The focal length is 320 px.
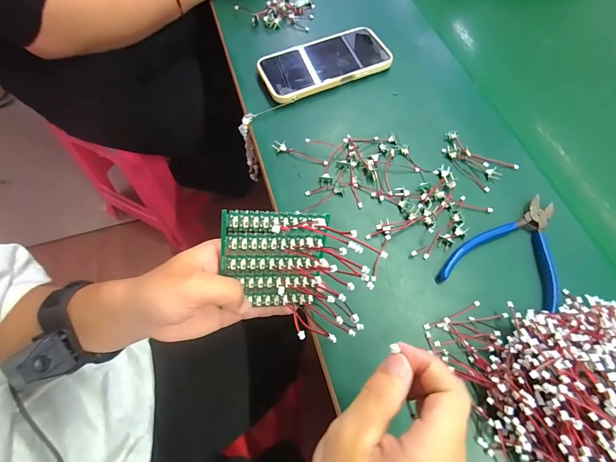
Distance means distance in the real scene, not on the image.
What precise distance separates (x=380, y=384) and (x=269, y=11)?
1.658 feet

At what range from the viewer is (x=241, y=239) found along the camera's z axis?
0.245m

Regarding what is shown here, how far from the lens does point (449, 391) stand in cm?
16.8

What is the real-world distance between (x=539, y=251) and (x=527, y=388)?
0.469 ft

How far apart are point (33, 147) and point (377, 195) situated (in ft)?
5.777

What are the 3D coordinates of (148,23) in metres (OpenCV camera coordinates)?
(-0.234, -0.306, 0.475)

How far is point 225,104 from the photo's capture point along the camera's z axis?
555 mm

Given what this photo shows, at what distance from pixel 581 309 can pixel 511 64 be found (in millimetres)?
824

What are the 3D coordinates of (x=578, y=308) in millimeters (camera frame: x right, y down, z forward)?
(232, 66, 276)

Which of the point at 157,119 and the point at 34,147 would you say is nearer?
the point at 157,119

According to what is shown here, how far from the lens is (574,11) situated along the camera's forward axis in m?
0.726

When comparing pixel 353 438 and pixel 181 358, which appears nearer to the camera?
pixel 353 438

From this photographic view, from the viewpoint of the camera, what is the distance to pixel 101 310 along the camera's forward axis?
25.8 cm

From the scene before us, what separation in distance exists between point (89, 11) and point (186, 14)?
137mm

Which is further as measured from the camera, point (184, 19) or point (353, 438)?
point (184, 19)

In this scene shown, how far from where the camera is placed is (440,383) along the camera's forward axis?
6.79 inches

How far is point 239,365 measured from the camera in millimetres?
490

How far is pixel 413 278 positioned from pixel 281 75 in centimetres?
29.6

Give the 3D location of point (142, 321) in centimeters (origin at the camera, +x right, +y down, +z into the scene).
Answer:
(-12.6, 6.9, 24.6)

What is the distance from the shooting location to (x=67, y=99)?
0.533m

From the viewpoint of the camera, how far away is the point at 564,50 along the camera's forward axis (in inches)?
30.69

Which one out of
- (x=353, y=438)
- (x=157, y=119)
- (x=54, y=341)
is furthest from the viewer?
(x=157, y=119)

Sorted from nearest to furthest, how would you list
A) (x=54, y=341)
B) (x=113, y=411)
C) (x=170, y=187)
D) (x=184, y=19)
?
1. (x=54, y=341)
2. (x=113, y=411)
3. (x=184, y=19)
4. (x=170, y=187)
